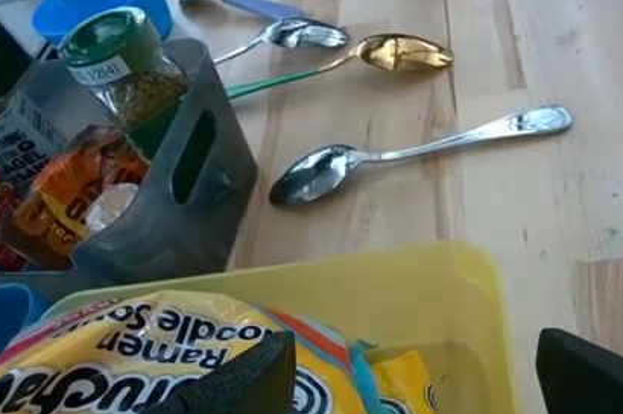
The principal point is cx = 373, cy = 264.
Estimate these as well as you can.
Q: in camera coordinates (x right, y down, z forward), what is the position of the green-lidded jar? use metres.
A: -0.117, -0.095, 0.219
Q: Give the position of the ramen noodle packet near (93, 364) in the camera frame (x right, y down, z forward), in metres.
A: -0.075, 0.027, 0.131
